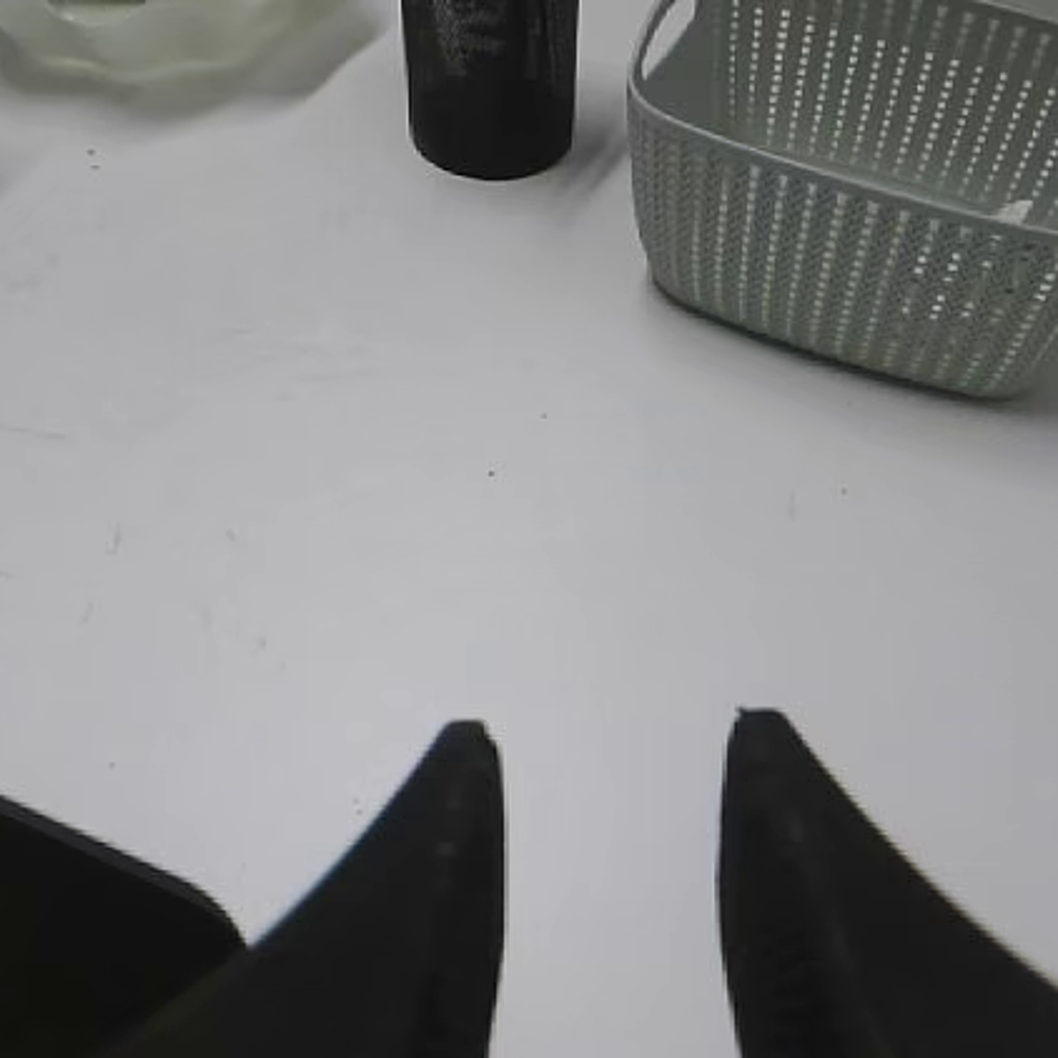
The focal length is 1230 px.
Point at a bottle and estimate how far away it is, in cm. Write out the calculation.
Pixel: (490, 61)
Endpoints: (409, 90), (572, 90)
Size in pixels = 572 - 409 = 163 px
True size ≈ 7.1 cm
Depth = focal length * true size / size in pixels = 1230 * 7.1 / 163 = 53.6 cm
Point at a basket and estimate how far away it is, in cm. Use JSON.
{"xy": [891, 244], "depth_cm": 43.1}
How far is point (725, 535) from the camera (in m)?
0.433
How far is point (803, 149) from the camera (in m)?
0.567
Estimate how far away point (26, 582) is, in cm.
40.2
